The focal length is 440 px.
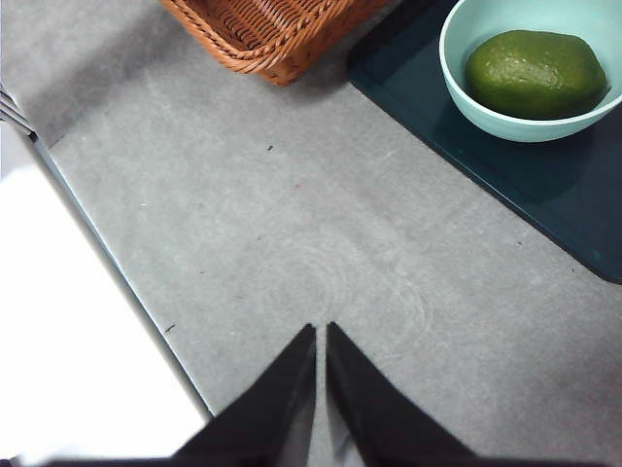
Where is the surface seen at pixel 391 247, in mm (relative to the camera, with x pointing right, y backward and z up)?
(50, -303, -11)

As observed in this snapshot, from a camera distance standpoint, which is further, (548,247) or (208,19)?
(208,19)

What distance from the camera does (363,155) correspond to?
0.332 metres

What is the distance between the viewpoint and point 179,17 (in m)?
0.345

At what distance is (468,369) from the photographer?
10.54 inches

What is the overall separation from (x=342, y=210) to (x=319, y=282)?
0.056 m

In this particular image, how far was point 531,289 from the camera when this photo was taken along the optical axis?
0.275 meters

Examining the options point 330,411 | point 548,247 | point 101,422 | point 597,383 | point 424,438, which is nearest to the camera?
point 424,438

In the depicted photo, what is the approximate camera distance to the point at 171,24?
42.3cm

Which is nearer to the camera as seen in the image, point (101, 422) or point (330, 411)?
point (330, 411)

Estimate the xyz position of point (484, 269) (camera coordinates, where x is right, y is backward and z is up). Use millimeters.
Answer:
(107, -285, -25)

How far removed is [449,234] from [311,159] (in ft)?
0.391

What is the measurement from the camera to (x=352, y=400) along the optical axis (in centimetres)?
8.1

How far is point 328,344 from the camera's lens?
0.106 metres

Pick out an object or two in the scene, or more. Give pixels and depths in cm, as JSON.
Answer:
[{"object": "olive-green avocado", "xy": [535, 74], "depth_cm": 26.6}, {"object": "teal bowl", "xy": [457, 58], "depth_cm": 29.4}]

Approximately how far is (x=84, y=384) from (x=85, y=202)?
0.491ft

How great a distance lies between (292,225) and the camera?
12.78 inches

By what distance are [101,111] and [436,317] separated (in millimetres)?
345
